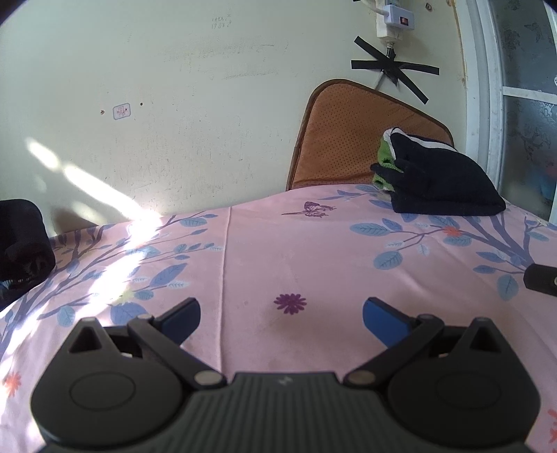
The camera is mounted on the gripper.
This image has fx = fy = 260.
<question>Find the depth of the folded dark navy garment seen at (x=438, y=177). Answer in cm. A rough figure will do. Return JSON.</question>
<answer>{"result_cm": 31}</answer>
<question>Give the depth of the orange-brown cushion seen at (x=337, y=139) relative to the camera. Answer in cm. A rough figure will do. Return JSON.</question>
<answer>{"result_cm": 42}</answer>
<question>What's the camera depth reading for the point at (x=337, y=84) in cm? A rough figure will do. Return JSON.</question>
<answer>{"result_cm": 39}</answer>
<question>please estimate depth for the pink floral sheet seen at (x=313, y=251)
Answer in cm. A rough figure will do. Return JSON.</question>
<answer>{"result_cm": 27}</answer>
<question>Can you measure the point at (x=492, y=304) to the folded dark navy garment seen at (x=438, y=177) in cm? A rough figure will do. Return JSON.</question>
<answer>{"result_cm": 21}</answer>
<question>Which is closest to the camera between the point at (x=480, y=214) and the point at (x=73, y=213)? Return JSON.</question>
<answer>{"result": "point at (x=480, y=214)"}</answer>
